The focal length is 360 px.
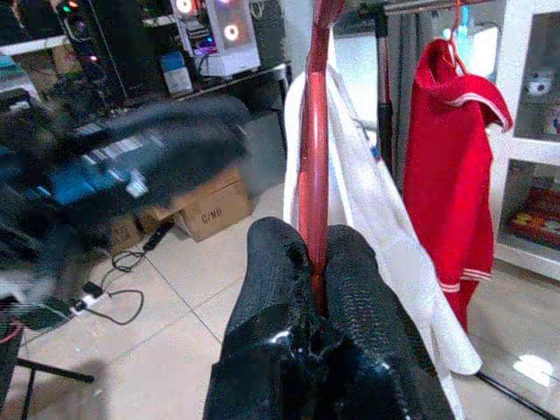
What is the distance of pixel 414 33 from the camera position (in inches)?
47.30

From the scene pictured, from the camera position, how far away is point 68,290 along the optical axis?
124 millimetres

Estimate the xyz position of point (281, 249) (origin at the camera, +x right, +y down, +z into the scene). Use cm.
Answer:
(0.0, 1.0, 7.8)

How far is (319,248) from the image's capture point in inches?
3.09

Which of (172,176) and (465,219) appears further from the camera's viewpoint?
(465,219)

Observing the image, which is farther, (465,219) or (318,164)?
(465,219)

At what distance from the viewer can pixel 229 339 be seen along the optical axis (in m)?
0.064

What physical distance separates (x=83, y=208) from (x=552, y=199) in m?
1.267

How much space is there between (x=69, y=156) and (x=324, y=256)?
0.336 ft

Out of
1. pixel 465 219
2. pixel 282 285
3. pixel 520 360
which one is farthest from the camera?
pixel 520 360

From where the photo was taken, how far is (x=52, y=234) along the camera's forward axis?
125 mm

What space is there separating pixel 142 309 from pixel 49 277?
53.75 inches

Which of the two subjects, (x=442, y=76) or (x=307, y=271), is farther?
(x=442, y=76)

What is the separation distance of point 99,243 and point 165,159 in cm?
5.2

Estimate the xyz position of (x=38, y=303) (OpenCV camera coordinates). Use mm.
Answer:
(-78, 32, 112)

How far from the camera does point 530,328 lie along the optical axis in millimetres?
937

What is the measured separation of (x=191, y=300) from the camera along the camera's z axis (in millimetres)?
1311

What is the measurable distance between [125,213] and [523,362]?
1.070m

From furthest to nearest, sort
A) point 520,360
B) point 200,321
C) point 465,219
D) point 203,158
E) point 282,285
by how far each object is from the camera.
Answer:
point 200,321
point 520,360
point 465,219
point 203,158
point 282,285

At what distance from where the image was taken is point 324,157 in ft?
0.281

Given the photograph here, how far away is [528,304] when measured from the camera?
997 millimetres

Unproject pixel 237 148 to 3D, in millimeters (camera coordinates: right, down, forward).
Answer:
(-15, -20, 127)

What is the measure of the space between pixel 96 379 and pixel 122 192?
126.1 cm
